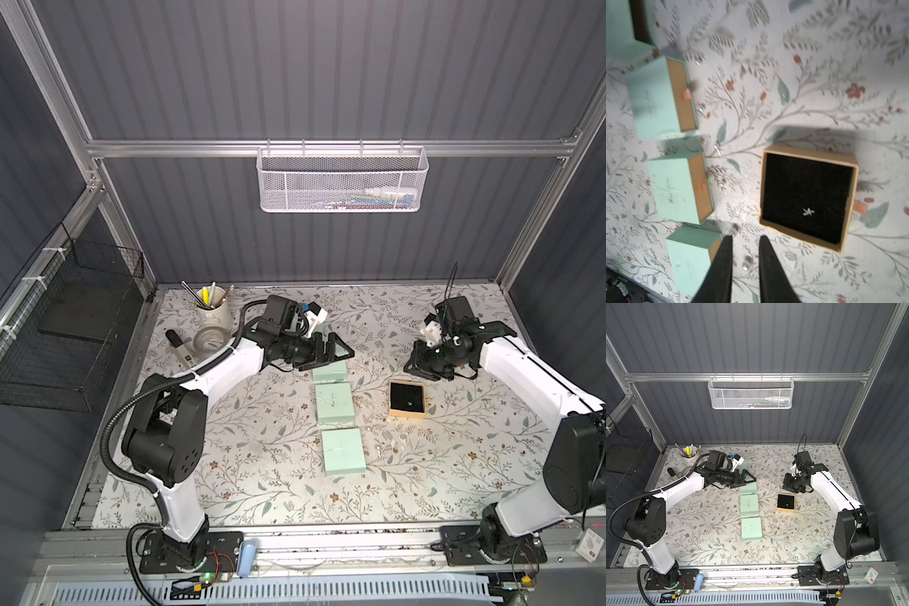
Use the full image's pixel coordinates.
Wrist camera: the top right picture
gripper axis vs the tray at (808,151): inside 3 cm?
No

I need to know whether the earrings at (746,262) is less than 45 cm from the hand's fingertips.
Yes

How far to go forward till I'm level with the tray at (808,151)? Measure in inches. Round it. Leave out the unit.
4

